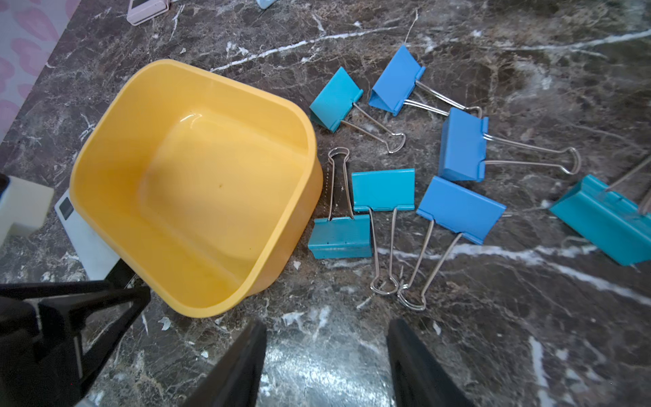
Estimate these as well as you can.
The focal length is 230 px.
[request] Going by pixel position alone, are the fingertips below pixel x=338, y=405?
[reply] No.
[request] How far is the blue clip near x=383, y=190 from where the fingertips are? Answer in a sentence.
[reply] The Euclidean distance from the gripper fingertips to the blue clip near x=383, y=190 is 4.9 inches.
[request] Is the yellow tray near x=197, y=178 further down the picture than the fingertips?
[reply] No.
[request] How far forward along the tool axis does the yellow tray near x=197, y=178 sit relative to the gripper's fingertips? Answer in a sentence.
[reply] The approach-axis offset between the TCP and the yellow tray is 7.4 inches.
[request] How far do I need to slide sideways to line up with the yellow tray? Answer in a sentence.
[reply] The sideways correction needed to align the end effector with the yellow tray is 5.9 inches to the left.
